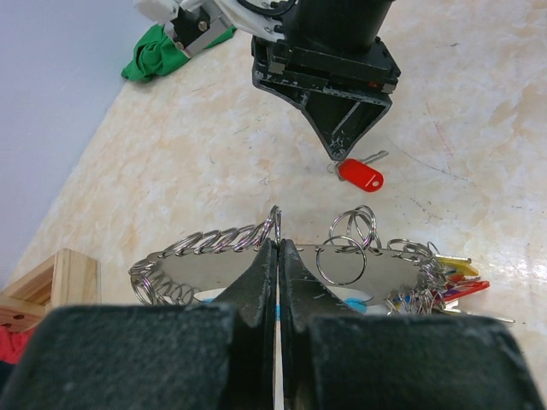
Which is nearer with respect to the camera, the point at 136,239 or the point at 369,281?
the point at 369,281

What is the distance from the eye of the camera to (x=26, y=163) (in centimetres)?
55.3

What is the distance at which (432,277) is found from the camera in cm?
18.1

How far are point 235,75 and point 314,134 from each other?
8.22 inches

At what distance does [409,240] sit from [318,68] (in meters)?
0.152

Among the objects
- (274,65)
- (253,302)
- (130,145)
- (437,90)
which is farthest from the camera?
(130,145)

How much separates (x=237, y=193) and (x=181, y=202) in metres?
0.085

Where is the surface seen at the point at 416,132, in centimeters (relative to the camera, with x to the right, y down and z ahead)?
(13.2, -6.9, 31.7)

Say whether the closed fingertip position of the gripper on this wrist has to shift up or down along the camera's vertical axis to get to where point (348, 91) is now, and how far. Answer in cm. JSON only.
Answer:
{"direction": "up", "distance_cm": 9.7}

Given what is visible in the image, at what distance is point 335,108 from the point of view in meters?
0.254

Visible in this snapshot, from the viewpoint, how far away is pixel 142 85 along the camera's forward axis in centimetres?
65.0

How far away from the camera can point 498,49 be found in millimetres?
320

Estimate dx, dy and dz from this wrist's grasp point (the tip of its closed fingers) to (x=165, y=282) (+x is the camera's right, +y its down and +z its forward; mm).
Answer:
(-59, 21, 23)

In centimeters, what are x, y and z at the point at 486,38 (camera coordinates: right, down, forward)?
(21.1, -16.9, 33.3)

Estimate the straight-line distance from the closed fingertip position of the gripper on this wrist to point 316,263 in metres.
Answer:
0.025

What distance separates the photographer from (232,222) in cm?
36.9

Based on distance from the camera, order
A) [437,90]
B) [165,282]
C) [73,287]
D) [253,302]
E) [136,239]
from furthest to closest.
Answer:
1. [136,239]
2. [73,287]
3. [437,90]
4. [165,282]
5. [253,302]

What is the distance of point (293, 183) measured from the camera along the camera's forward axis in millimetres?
357

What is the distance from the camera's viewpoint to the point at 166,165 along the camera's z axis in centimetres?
48.1

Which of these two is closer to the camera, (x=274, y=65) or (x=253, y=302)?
(x=253, y=302)

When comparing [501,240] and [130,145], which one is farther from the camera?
[130,145]

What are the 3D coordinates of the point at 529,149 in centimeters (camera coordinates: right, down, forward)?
(20.0, -4.4, 26.3)

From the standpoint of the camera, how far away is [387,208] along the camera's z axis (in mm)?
294

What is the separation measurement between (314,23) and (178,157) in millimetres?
322

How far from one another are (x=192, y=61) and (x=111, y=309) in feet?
2.098

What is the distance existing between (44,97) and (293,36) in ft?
1.837

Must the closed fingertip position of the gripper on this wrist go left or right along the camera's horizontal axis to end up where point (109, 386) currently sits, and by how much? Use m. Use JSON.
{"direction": "left", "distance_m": 0.016}
